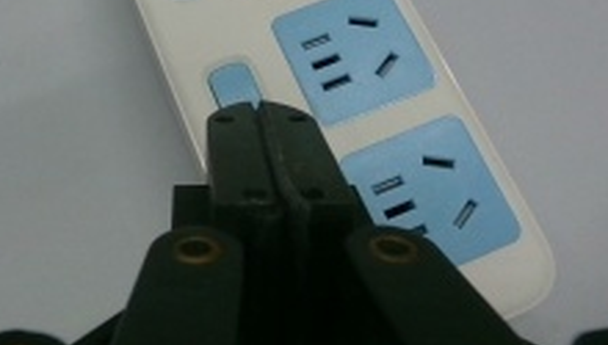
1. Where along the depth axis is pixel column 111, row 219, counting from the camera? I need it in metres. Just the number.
0.171
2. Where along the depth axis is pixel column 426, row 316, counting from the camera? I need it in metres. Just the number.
0.065
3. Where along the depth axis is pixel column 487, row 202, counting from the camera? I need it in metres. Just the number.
0.156
